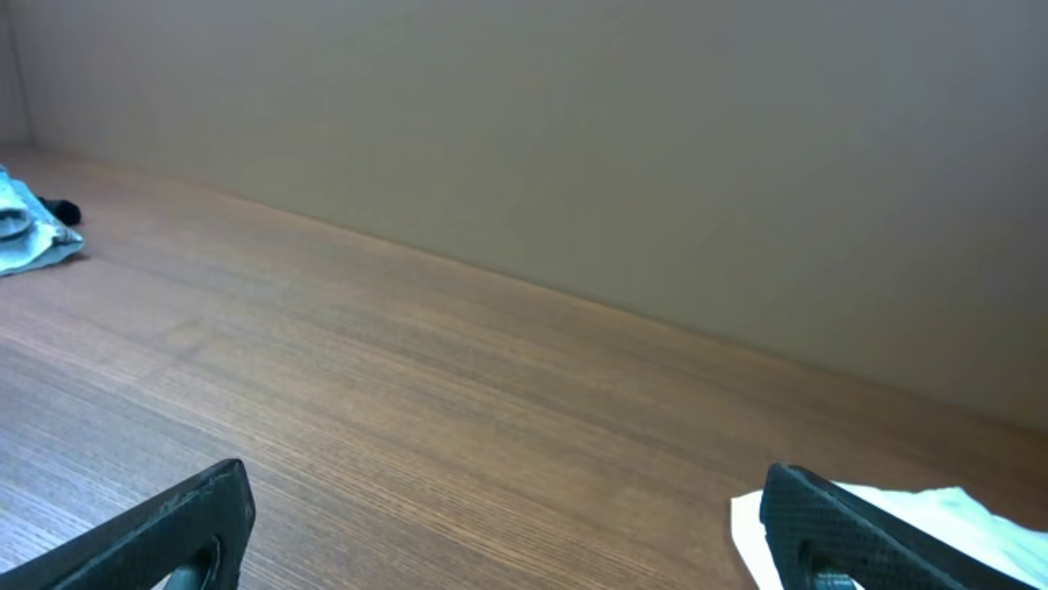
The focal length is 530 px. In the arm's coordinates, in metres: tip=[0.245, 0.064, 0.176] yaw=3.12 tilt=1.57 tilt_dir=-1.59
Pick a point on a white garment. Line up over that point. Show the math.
White garment: pixel (944, 513)
Going straight down, the gripper lands: below the picture
Offset right in the picture ≈ 0.343 m
Offset up in the picture ≈ 0.212 m
Picture right, in the arm's axes = (cos(yaw), sin(yaw)) = (cos(3.12), sin(3.12)) = (-1.000, 0.022)
Picture up, in the arm's axes = (-sin(yaw), cos(yaw)) = (-0.022, -1.000)
Move = offset right × picture right + offset up × picture up = 0.343 × (-1.000, 0.022) + 0.212 × (-0.022, -1.000) = (-0.348, -0.204) m
New position = tip + move = (0.245, 0.064) + (-0.348, -0.204) = (-0.103, -0.140) m
Distance to move = √((-0.348)² + (-0.204)²) = 0.403 m
Lined up before moving (within 0.02 m)? 0.403 ≥ 0.02, so no
